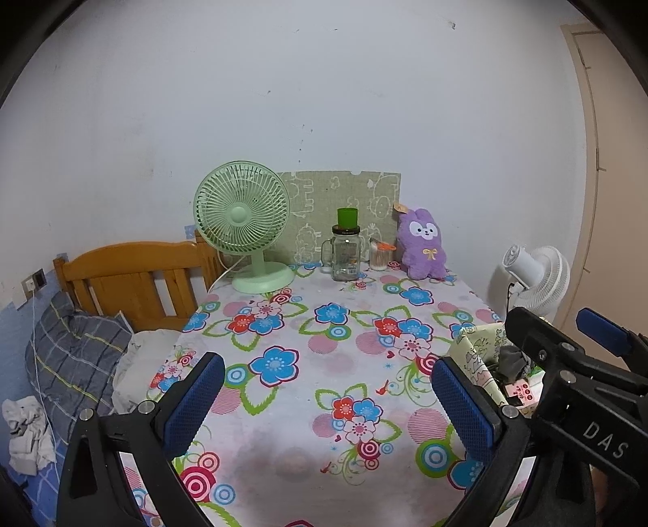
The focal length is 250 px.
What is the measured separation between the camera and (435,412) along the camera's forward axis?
0.951 feet

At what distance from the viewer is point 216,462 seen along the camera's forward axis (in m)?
0.225

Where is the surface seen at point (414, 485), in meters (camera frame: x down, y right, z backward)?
(0.227, 0.099, -0.198)

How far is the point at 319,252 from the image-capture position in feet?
2.553

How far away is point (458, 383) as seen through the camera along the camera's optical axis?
0.276ft

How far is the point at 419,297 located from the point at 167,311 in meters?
0.869

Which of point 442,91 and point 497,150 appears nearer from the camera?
point 442,91

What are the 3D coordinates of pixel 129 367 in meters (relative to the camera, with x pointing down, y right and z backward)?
(0.210, -0.497, -0.458)

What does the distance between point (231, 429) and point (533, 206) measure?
119.9 cm

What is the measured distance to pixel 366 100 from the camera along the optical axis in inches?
22.73

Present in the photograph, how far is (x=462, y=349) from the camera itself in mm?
285

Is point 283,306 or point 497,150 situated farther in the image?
point 497,150

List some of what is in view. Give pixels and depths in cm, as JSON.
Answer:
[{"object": "green desk fan", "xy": [243, 223], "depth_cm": 49.2}, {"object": "cotton swab holder", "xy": [381, 256], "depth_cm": 70.3}, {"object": "purple plush bunny", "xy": [423, 245], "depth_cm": 65.4}, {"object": "green cup", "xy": [348, 217], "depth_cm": 60.6}]

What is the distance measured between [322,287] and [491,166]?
731 mm

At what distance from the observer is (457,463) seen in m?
0.212

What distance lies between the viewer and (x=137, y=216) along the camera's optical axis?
65.8cm

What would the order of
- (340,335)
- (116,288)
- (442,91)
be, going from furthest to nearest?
(116,288) > (442,91) > (340,335)

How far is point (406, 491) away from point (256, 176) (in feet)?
1.879
